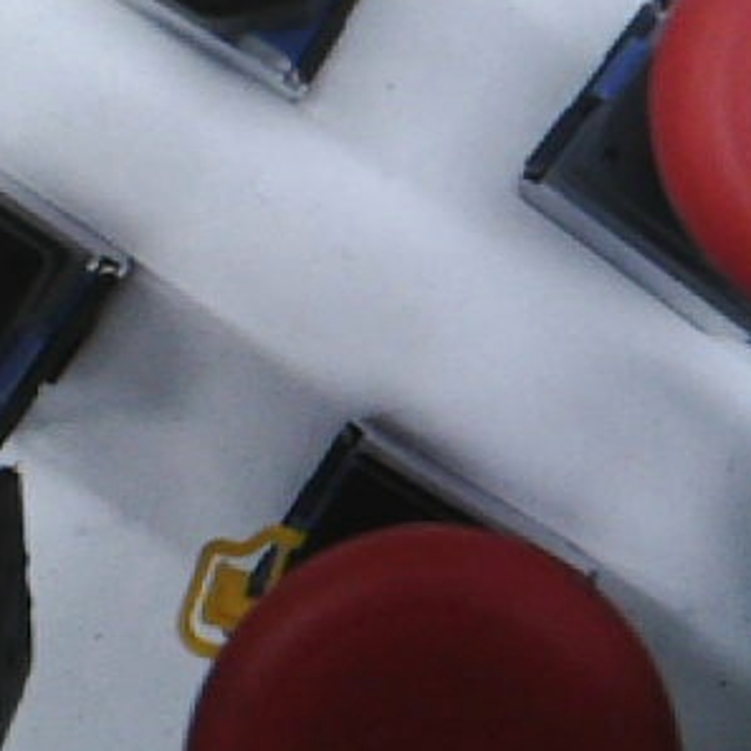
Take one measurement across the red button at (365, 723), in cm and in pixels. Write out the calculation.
Real span ≈ 3.7 cm
Endpoints: (193, 723), (673, 723)
Span in pixels = 673 − 193 = 480 px
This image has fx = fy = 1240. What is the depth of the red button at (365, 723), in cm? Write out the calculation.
Depth = focal length × real span ÷ span in pixels = 1240 × 3.7 ÷ 480 = 9.6 cm
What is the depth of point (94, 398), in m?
0.167
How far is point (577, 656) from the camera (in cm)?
9.4
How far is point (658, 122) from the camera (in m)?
0.100
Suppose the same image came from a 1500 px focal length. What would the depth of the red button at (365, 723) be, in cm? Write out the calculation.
Depth = focal length × real span ÷ span in pixels = 1500 × 3.7 ÷ 480 = 11.6 cm
